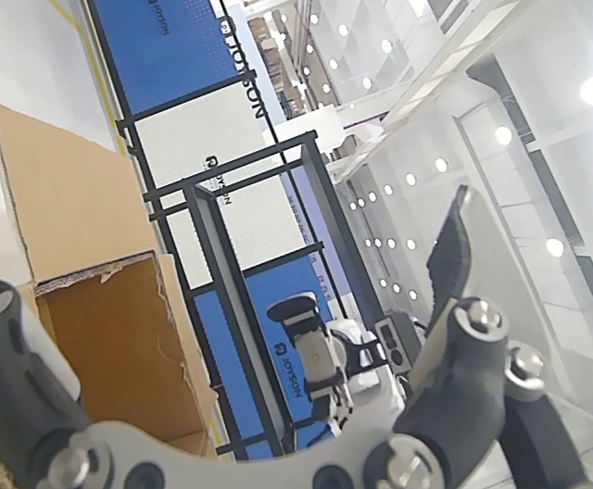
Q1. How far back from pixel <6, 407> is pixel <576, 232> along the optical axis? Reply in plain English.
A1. By about 5.38 metres.

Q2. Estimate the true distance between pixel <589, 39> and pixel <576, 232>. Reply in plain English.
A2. Roughly 2.19 metres in a straight line.

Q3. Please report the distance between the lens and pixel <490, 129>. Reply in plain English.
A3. I'd estimate 5.57 metres.

